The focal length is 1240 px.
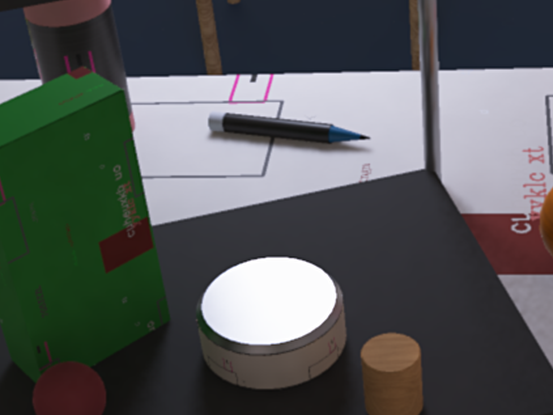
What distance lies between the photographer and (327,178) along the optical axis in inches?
35.15

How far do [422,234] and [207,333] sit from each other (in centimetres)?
18.0

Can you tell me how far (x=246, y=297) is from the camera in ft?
2.342

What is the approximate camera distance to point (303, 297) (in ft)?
2.324

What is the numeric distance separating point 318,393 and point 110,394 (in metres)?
0.120

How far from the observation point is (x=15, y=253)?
0.662m

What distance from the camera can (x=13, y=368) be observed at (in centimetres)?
73.8

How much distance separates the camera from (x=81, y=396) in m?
0.665

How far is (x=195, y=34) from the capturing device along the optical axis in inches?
100.04

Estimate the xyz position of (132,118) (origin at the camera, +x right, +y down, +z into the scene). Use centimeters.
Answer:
(-11.2, -6.9, 97.2)

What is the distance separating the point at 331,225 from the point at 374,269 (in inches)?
2.21

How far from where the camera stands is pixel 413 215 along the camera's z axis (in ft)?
2.697

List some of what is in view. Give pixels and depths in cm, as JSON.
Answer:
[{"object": "ball", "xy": [69, 397], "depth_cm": 66.3}, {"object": "box", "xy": [60, 221], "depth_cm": 67.4}, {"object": "can", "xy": [271, 324], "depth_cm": 69.2}, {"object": "marker", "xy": [280, 128], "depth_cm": 93.4}]

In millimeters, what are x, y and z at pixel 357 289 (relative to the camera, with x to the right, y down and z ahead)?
(50, 51, 764)
